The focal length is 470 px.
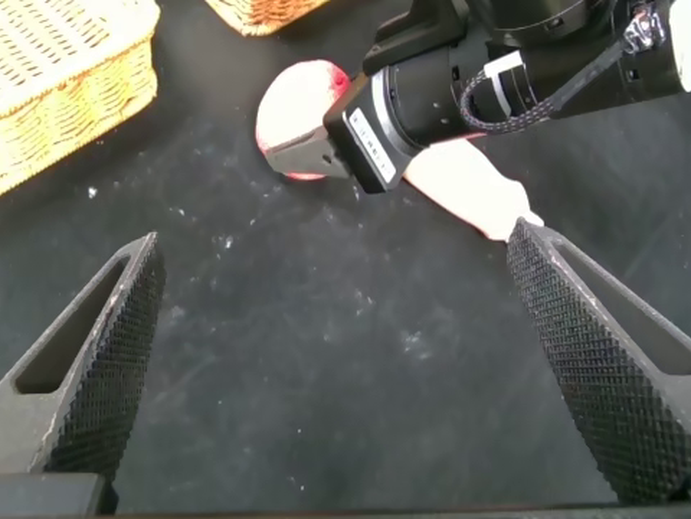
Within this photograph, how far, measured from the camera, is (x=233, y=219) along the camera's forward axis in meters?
0.31

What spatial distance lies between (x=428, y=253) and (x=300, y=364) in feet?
0.41

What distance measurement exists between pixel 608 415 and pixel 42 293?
27.4 centimetres

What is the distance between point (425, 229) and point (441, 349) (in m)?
0.09

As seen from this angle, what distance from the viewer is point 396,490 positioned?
0.28m

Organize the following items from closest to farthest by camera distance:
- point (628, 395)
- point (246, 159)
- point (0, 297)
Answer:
point (628, 395) → point (0, 297) → point (246, 159)

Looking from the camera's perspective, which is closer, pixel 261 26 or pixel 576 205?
pixel 261 26

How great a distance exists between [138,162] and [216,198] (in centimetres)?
5.6

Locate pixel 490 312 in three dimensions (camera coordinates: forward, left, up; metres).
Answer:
(0.345, -0.103, -0.038)

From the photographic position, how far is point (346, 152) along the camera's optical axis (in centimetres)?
24.1

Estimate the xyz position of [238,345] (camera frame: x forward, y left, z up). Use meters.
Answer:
(0.279, 0.066, -0.052)

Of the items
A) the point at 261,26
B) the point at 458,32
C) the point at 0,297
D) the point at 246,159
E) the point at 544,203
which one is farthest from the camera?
the point at 544,203

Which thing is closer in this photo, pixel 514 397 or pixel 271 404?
pixel 271 404

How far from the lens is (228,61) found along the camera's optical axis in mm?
346

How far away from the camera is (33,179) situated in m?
0.27

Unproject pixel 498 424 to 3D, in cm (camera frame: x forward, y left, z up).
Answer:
(31.6, -10.0, -10.8)

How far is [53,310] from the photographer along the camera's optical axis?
25.0 centimetres

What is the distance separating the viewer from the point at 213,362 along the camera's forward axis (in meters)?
0.27

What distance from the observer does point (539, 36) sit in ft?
0.63

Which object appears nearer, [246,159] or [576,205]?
[246,159]

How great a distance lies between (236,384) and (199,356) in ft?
0.09

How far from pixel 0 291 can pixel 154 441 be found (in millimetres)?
121

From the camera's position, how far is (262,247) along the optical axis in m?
0.31
